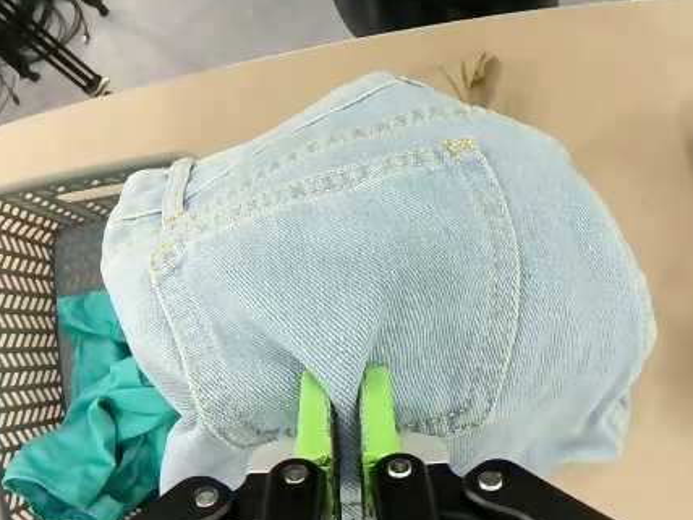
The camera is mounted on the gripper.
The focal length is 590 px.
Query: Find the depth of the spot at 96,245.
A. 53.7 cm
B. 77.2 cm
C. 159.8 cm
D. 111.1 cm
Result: A
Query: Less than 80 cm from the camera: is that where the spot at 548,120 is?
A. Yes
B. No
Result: A
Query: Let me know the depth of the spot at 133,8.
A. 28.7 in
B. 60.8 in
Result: B
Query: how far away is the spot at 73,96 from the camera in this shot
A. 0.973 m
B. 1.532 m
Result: B
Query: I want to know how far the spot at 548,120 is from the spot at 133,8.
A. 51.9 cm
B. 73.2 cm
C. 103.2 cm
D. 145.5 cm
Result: D
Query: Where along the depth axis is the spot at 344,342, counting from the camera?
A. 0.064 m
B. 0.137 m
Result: B
